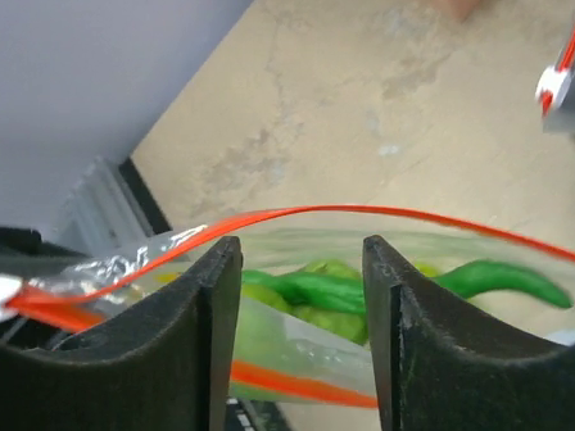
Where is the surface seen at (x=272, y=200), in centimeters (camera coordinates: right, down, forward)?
(-1.6, -1.7, 55.8)

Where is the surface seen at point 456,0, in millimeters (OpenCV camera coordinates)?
(158, -201, 456)

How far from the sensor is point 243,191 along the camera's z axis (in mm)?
587

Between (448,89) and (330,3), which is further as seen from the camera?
(330,3)

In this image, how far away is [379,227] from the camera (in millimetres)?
474

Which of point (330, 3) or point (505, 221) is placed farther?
point (330, 3)

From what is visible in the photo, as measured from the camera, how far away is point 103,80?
679mm

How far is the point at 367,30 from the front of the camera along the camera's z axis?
54.6 cm

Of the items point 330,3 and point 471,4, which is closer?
point 471,4

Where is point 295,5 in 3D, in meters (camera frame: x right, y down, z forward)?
(0.010, -0.265, 0.624)

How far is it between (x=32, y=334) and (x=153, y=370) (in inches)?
7.69

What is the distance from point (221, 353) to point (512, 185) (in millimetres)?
371

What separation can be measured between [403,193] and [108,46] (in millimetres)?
436

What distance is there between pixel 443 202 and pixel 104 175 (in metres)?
0.511

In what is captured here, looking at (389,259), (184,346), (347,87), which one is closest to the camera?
(184,346)

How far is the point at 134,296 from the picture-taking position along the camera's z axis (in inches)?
7.67

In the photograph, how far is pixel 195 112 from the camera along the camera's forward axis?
679 mm

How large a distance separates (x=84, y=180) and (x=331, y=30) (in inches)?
17.20

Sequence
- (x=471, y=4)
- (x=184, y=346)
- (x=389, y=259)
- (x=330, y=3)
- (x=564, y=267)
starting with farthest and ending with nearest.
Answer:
1. (x=330, y=3)
2. (x=471, y=4)
3. (x=564, y=267)
4. (x=389, y=259)
5. (x=184, y=346)

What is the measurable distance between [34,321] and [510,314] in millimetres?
330

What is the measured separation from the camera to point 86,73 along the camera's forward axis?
2.169ft

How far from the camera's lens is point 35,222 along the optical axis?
0.762m

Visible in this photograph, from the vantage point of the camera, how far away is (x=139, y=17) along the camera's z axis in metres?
0.649
